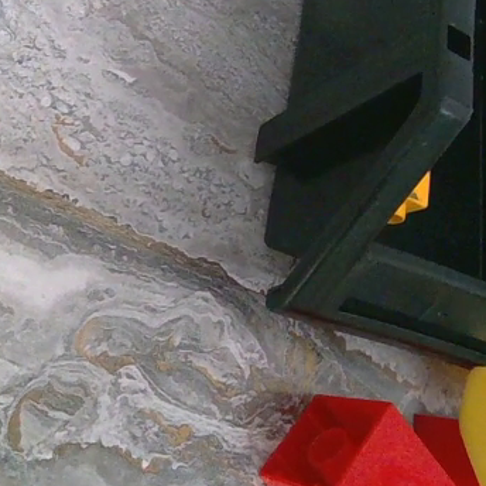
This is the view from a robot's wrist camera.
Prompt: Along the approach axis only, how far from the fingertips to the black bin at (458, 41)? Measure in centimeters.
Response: about 5.5 cm

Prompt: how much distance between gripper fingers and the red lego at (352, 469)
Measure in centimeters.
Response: about 7.2 cm

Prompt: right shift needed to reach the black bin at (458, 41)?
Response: yep

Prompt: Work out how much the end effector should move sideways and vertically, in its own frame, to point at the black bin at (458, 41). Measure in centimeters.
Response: right 6.1 cm, up 5.0 cm

